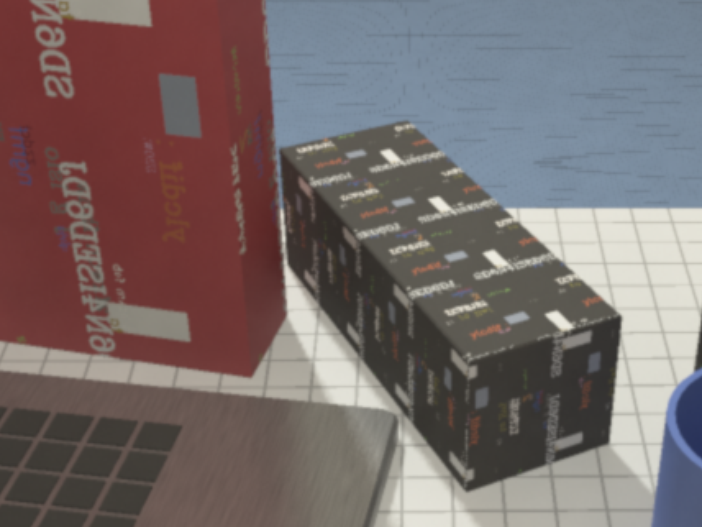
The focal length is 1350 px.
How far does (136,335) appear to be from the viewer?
0.614 m

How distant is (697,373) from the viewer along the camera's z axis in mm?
478

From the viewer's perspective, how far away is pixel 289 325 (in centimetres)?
64.4

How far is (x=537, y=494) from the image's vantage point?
53.8 cm

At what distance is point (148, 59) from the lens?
1.763 ft

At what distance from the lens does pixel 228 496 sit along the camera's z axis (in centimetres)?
52.6

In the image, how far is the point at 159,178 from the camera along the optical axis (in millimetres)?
565

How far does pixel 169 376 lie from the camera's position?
2.012ft
